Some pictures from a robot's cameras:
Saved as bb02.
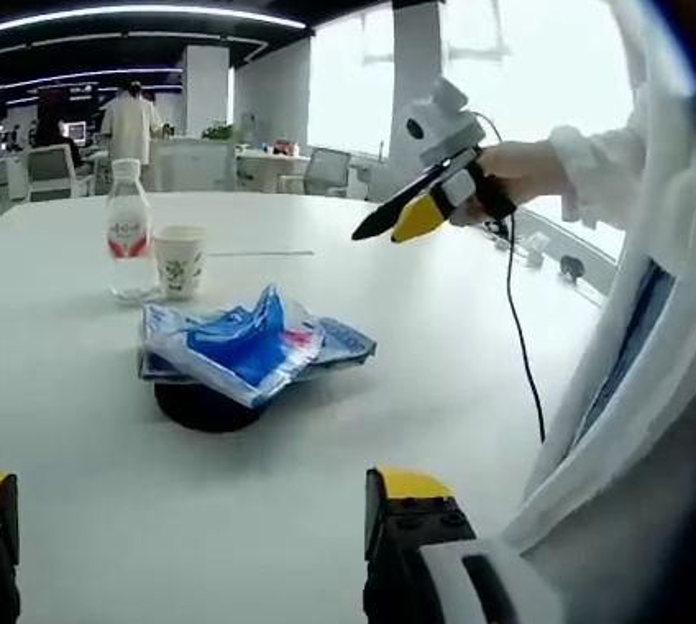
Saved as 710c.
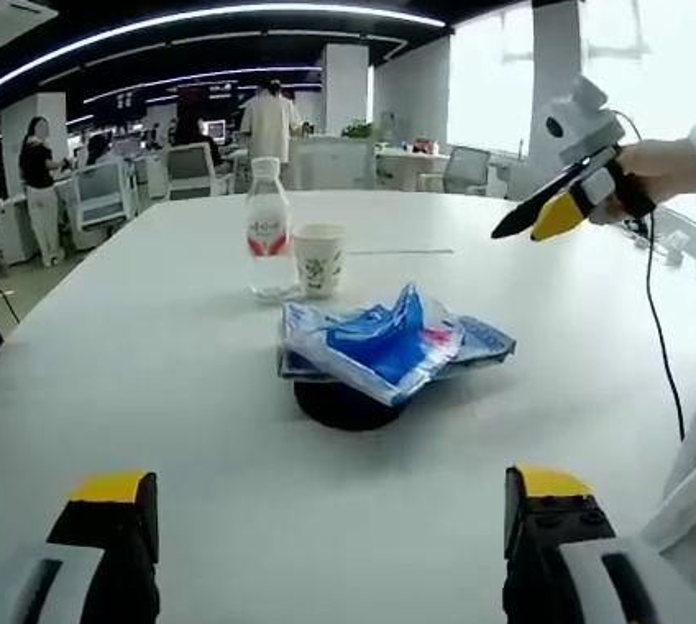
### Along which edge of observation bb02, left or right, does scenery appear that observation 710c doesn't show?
Right.

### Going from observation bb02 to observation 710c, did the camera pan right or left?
Left.

